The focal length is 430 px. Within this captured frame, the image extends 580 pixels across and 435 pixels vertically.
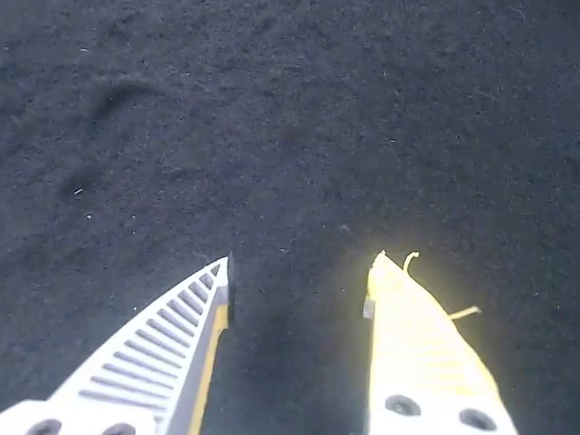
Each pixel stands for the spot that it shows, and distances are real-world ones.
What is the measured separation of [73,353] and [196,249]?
0.056 meters

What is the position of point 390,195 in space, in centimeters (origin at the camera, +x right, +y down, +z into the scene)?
(4.7, -1.0, 20.0)

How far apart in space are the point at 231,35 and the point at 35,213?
123 mm

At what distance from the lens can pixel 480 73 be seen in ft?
0.790

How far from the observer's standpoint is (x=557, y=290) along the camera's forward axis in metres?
0.200

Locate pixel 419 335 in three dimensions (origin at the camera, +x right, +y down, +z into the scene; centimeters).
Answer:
(2.8, 2.6, 9.5)

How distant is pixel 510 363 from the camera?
0.601 ft

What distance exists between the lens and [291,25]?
0.225 meters

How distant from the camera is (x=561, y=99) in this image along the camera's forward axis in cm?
24.7

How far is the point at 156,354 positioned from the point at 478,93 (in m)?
0.216

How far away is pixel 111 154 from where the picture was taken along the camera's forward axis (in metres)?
0.178

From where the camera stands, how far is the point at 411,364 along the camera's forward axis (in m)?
0.087

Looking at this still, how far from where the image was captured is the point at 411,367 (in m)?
0.086

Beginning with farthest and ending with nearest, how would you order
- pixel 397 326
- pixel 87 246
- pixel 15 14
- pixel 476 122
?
1. pixel 476 122
2. pixel 15 14
3. pixel 87 246
4. pixel 397 326

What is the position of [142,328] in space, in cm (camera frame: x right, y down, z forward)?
(-3.3, 2.5, 9.8)

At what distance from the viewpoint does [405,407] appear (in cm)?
7.8

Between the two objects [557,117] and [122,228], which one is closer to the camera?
[122,228]

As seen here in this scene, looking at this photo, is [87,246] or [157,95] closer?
[87,246]

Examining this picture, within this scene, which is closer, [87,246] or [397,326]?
[397,326]

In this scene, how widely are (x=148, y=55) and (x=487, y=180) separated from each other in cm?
17.4

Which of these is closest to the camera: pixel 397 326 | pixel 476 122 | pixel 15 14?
pixel 397 326

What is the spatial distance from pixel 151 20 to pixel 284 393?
0.585 ft
